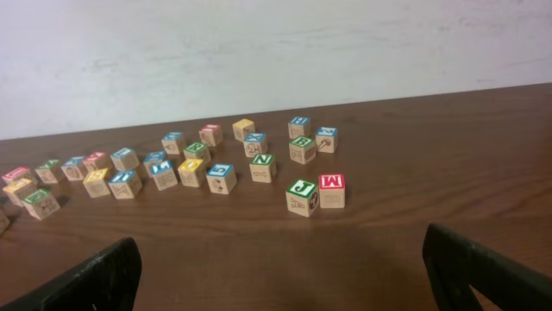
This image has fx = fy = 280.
Q: If this image were spun half a turn, would the gripper appear left of the yellow-faced wooden cube @ 244,126?
A: Yes
Q: After the wrist spins the camera 180 degrees about its viewing axis, where does the yellow block @ 191,164 appear, right or left?
A: Right
Q: If the yellow block @ 191,164 must leave the photo by the nearest side, which way does it travel, left or right?
A: Left
